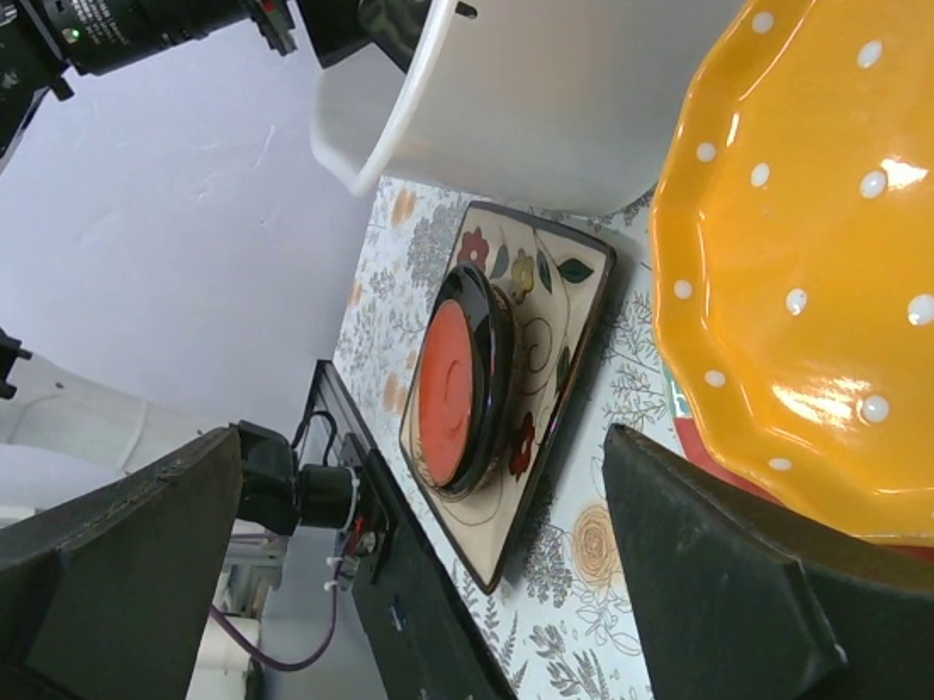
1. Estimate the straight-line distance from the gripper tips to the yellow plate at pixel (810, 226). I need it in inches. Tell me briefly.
Around 6.1 inches, I'd say.
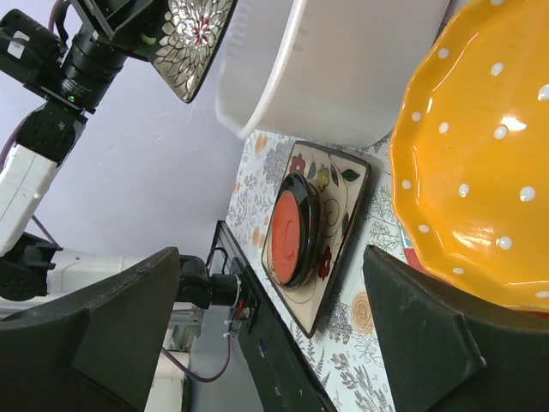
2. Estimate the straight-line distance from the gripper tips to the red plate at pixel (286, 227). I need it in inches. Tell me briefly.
Around 11.7 inches, I'd say.
